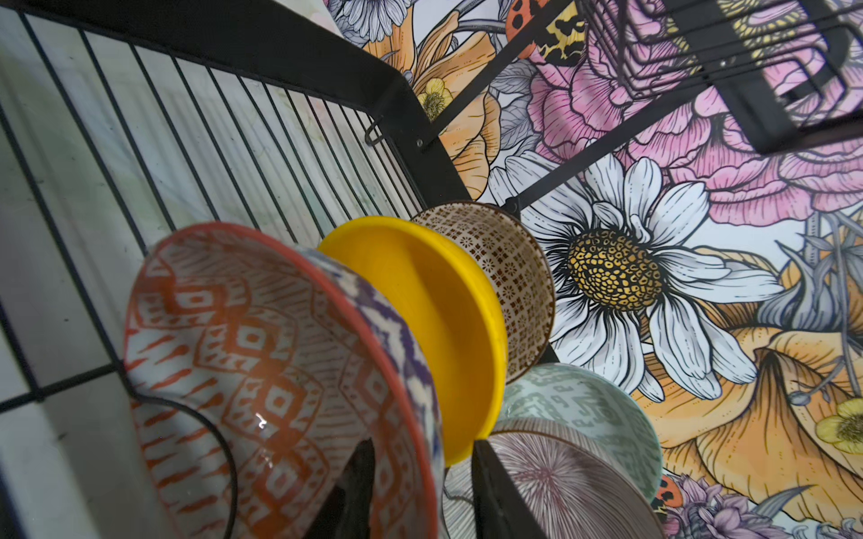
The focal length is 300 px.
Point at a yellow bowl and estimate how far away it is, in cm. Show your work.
Pixel: (436, 285)
Endpoints: (375, 216), (496, 420)
Size in the image = sqrt((496 - 375)^2 + (420 - 216)^2) = 237 px
Real size: about 9.1 cm
Depth = focal length * real size / size in the image = 300 * 9.1 / 237 = 11.5 cm
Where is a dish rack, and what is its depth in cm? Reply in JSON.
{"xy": [265, 131], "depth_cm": 21.6}
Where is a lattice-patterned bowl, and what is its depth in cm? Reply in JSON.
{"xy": [262, 335], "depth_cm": 12.7}
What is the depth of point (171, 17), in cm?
15.8
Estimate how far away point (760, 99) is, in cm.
16.7
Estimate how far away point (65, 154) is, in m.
0.13
